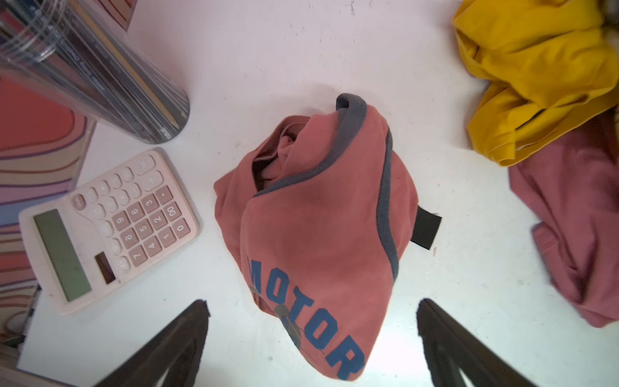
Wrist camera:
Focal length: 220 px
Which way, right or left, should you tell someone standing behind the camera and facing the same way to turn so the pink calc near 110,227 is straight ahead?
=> left
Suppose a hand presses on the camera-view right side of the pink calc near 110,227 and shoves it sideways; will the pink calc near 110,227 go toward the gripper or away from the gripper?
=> away from the gripper
